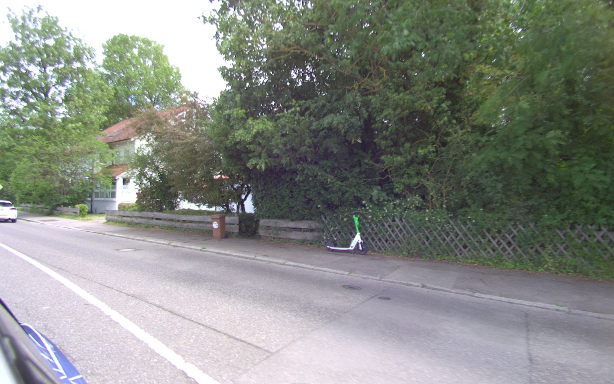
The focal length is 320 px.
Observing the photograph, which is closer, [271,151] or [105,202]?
[271,151]

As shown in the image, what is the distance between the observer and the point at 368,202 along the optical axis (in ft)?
29.9

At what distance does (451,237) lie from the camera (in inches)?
308

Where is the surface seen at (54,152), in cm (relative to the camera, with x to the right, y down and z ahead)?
(-1943, -293, 2507)

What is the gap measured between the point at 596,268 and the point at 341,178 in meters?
6.09

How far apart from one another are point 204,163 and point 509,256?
9786 millimetres

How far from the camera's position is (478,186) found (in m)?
8.90

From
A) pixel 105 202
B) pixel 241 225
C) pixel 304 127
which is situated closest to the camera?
pixel 304 127

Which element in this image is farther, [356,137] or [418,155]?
[356,137]

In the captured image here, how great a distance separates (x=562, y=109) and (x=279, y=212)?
308 inches

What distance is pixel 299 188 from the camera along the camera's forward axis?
33.4 feet

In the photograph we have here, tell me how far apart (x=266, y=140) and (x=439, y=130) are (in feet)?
16.4

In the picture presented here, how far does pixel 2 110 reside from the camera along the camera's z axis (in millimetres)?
26833

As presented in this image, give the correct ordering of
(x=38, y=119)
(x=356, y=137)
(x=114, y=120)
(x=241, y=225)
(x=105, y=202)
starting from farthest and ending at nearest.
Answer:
(x=114, y=120), (x=105, y=202), (x=38, y=119), (x=241, y=225), (x=356, y=137)

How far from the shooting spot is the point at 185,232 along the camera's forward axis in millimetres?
14389

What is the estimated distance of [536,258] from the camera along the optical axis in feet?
22.3

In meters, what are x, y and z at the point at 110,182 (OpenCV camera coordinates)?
(-17.26, -0.76, 28.78)

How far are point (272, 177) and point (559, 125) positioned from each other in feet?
25.7

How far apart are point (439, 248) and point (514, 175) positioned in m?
2.32

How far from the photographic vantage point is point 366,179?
31.8ft

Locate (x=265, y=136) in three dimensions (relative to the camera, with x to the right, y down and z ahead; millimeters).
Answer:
(-1027, -1474, 8851)

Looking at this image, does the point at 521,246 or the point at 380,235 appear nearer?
the point at 521,246

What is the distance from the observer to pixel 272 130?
9330mm
